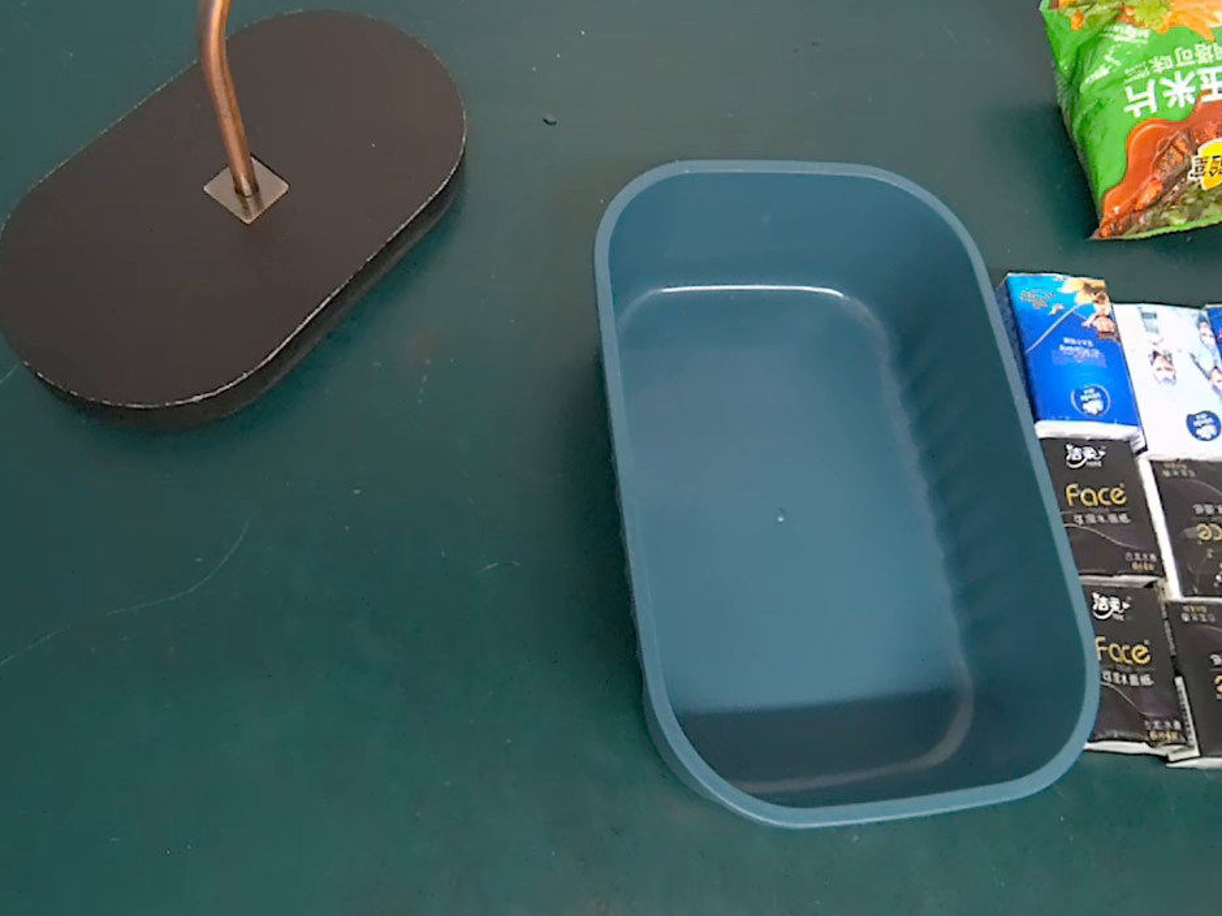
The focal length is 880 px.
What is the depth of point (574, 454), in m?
0.365
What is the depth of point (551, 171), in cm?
41.2
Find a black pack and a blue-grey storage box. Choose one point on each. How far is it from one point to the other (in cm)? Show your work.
Black pack: pixel (1092, 465), depth ~ 37.7 cm
Blue-grey storage box: pixel (866, 644), depth ~ 35.5 cm
Difference in the image plane ~ 12.5 cm
Depth difference = 37.7 - 35.5 = 2.2 cm
Total distance = sqrt(difference in the image plane**2 + depth difference**2) = sqrt(12.5**2 + 2.2**2) = 12.7 cm
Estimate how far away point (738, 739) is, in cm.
33.5
